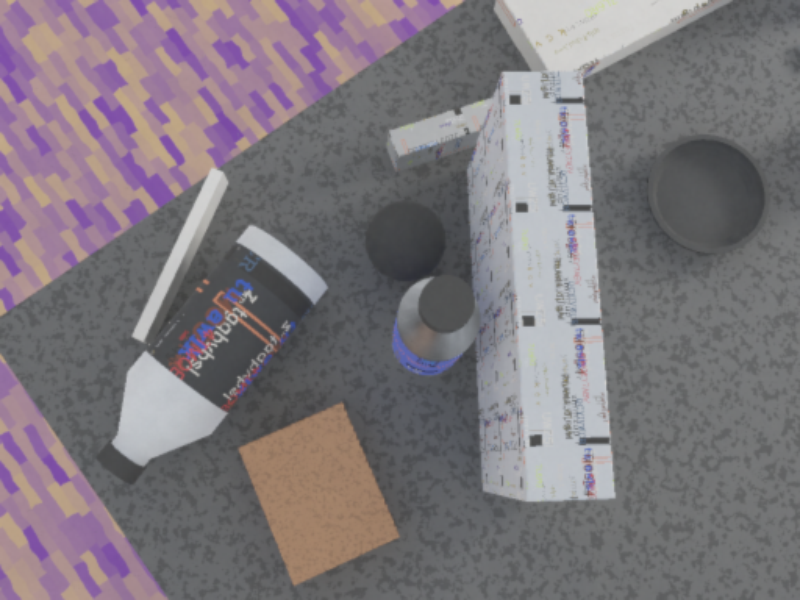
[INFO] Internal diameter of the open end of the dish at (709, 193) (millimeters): 84
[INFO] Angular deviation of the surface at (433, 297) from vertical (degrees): 90
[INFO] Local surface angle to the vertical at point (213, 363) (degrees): 68
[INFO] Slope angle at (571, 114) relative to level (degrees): 0
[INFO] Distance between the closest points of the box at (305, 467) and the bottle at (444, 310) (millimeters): 49
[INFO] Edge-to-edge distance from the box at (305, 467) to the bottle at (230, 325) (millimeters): 20
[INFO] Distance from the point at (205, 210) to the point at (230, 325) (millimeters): 103
